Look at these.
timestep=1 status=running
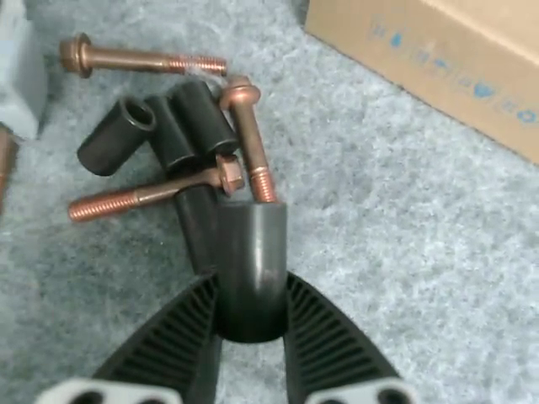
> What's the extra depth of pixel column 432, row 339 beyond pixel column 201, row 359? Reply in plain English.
Around 7.3 centimeters deeper.
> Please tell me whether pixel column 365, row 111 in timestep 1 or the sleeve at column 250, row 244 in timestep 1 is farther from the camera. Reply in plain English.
That's pixel column 365, row 111 in timestep 1.
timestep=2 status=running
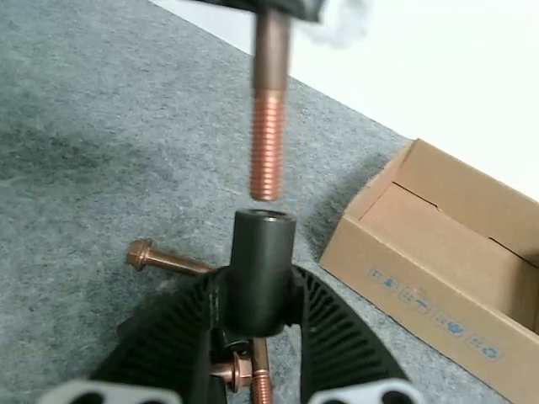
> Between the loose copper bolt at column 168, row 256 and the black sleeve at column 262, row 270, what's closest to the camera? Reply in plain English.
Closer: the black sleeve
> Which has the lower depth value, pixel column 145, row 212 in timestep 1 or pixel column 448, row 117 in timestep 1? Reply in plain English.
Pixel column 145, row 212 in timestep 1 sits closer.
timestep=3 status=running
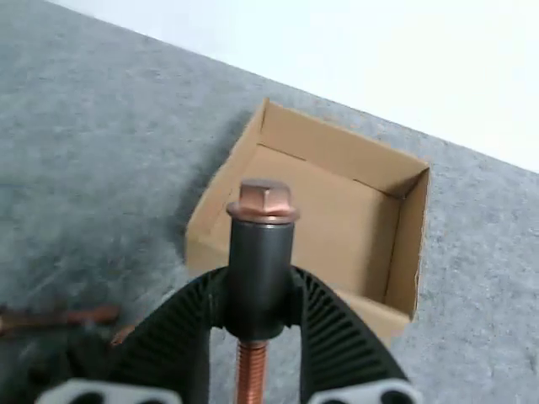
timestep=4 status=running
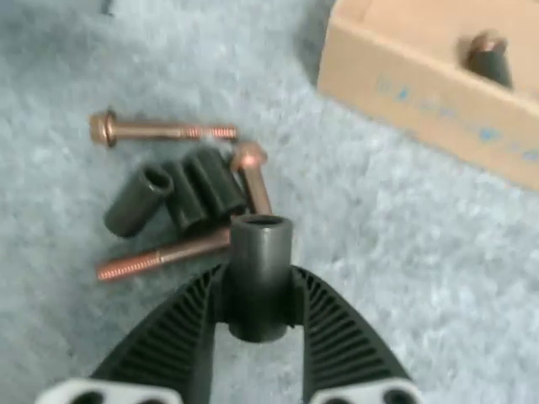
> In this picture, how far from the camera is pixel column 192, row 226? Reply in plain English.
Looks like 17.6 centimeters.
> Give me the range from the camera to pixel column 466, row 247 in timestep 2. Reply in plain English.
The depth is 32.2 centimeters.
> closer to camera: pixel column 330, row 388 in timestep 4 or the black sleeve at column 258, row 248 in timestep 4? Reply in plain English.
Pixel column 330, row 388 in timestep 4 is nearer the lens.
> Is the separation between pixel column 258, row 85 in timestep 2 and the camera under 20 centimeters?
Yes.
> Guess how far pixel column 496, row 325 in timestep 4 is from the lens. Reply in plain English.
Pixel column 496, row 325 in timestep 4 sits about 17.5 centimeters away.
